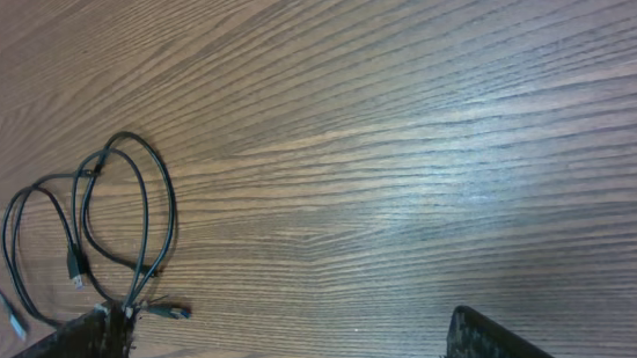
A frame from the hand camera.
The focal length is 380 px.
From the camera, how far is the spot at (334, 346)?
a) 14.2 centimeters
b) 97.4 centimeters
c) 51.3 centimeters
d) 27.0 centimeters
d
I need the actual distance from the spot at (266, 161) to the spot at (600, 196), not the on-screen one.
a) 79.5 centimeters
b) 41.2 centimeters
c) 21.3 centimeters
c
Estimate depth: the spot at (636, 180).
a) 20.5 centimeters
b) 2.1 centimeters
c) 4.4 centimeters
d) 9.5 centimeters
a
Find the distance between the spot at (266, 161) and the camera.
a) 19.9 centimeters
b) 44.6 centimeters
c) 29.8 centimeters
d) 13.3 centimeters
c
